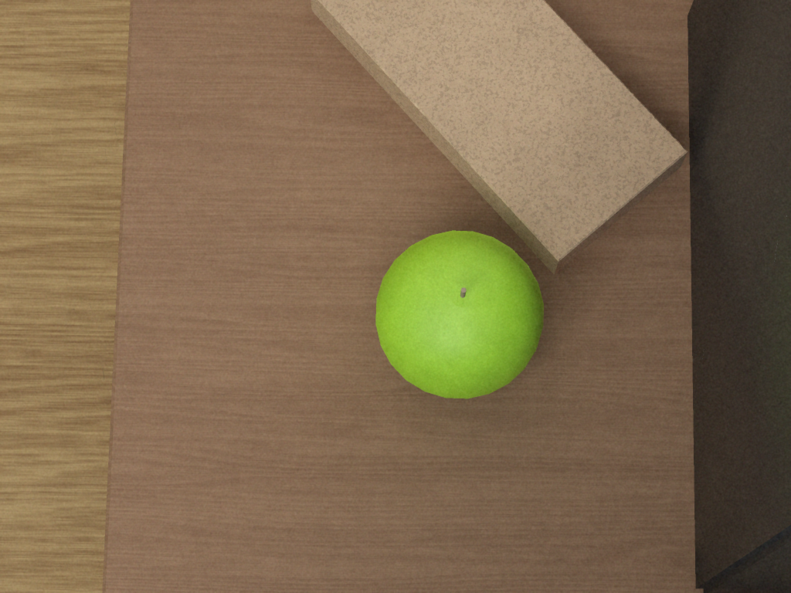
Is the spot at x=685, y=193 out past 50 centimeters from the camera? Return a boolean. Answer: True
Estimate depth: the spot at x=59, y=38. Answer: Around 171.4 centimeters.
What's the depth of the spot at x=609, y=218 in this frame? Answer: Around 101.5 centimeters.
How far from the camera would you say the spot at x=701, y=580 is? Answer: Around 97.9 centimeters.
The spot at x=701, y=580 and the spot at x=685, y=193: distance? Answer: Around 20.6 centimeters.
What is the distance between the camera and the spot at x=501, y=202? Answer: Around 102.1 centimeters.
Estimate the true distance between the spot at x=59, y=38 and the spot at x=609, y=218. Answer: Around 82.5 centimeters.
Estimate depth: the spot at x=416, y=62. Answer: Around 103.4 centimeters.
